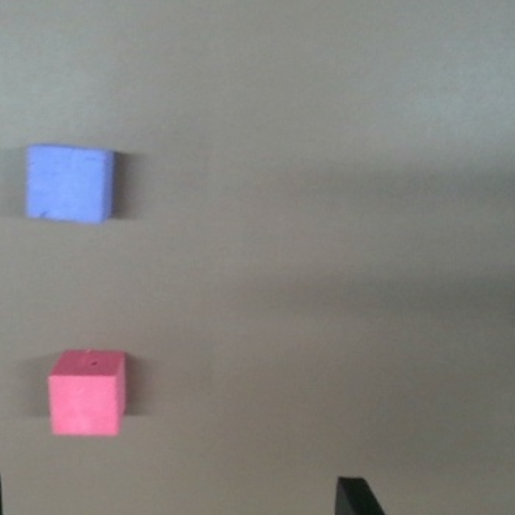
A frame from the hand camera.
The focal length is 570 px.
A gripper closing on the purple-blue cube at pixel 69,177 needs an opening of about 68 mm.
The estimated distance from the purple-blue cube at pixel 69,177 to the pink block at pixel 88,376 is 174 mm.
The purple-blue cube at pixel 69,177 has a depth from the camera of 458 mm.
